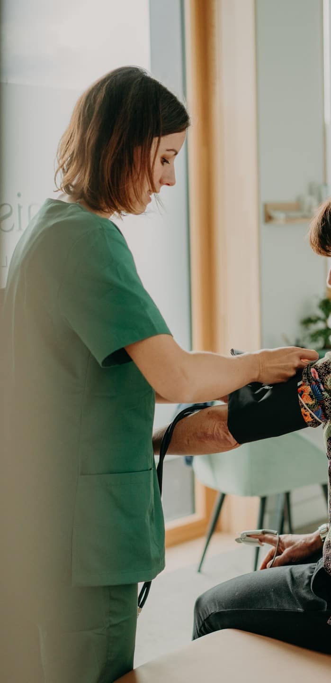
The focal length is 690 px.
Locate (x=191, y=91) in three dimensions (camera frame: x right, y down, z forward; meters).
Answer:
(0.12, -1.17, 3.25)

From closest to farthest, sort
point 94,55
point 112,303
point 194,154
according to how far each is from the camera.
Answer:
point 112,303
point 94,55
point 194,154

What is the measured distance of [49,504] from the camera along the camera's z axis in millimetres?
1065

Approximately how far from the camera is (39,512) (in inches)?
42.3

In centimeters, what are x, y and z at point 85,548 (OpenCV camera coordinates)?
(-12, 31, 105)

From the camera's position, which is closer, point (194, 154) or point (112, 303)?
point (112, 303)

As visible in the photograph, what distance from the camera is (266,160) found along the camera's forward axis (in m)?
3.16

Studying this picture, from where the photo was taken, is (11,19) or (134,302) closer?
(134,302)

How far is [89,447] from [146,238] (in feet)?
7.02

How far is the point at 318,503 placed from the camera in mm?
3518

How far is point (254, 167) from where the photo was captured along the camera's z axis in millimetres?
3129

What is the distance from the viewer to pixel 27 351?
107 cm

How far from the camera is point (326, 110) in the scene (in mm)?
3453

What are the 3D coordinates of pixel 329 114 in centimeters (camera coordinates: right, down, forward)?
(82, -113, 347)

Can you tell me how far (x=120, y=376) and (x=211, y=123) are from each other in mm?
2501

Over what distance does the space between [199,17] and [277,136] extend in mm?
666

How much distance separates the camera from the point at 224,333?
335cm

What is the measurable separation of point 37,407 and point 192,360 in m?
0.25

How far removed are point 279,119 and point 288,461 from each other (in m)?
1.56

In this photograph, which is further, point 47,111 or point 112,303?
point 47,111

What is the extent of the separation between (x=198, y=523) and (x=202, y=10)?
8.03ft

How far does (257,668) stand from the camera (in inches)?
45.0

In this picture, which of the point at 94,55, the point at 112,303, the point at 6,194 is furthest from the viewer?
the point at 94,55
